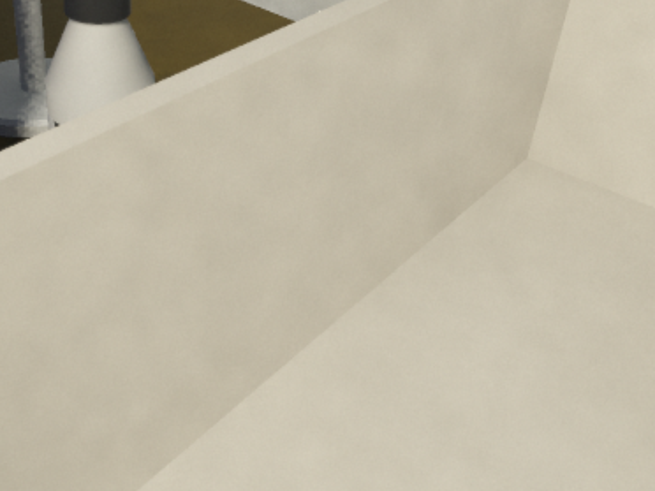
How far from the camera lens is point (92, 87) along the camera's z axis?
387 millimetres

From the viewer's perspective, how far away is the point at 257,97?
0.303 meters

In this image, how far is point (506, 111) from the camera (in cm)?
52.8

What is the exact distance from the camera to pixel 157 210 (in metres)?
0.282

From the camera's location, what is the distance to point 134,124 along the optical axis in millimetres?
254

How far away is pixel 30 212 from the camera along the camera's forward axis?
0.234 m

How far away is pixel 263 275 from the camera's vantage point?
36.1cm
